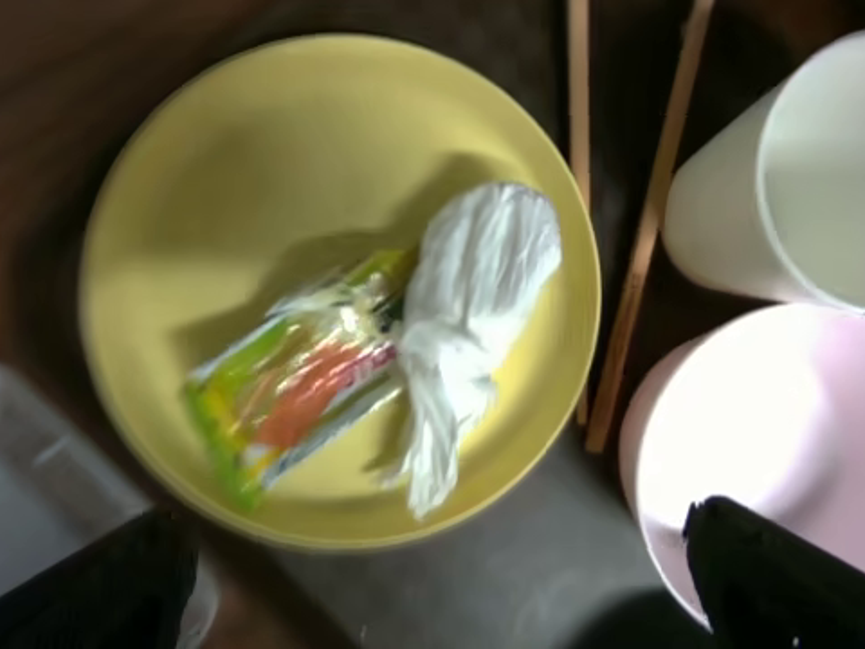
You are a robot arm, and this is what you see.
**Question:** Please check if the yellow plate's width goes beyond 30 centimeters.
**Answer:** No.

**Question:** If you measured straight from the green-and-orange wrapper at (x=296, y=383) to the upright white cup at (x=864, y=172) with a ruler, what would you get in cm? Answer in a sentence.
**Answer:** It's about 20.2 centimeters.

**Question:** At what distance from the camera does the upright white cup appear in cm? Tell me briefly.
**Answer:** About 18.7 centimeters from the camera.

